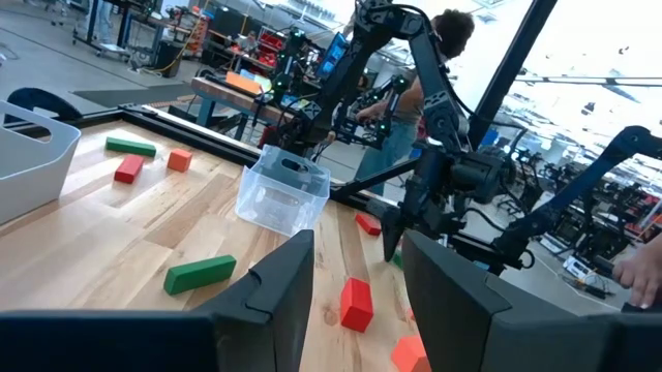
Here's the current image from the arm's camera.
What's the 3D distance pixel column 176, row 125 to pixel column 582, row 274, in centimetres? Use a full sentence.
The distance separating pixel column 176, row 125 and pixel column 582, row 274 is roughly 465 cm.
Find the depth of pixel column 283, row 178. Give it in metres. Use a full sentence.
Along the camera's viewing axis, pixel column 283, row 178 is 0.70 m out.
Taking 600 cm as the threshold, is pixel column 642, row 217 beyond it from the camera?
No
